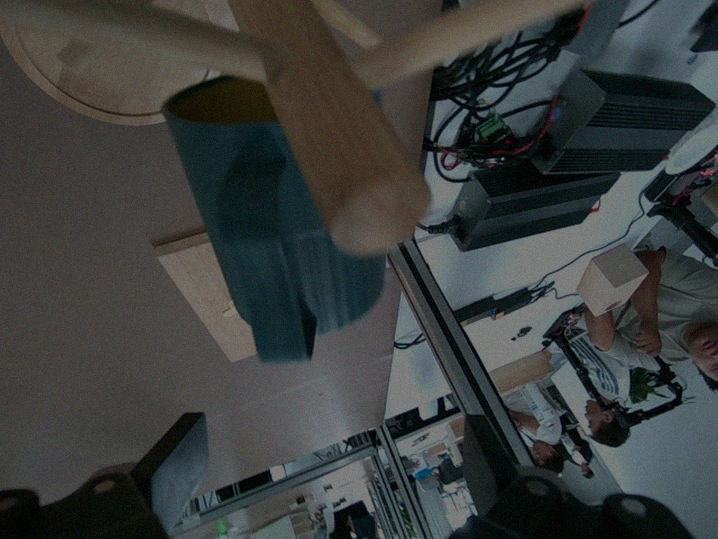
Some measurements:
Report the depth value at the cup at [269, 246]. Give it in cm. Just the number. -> 12.5
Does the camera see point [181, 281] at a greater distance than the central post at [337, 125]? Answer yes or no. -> Yes
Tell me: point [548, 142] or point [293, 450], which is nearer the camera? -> point [548, 142]
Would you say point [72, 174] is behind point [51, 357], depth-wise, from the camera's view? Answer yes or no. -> No
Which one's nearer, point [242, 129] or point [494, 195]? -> point [242, 129]
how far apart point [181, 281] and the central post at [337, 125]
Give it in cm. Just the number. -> 47.8
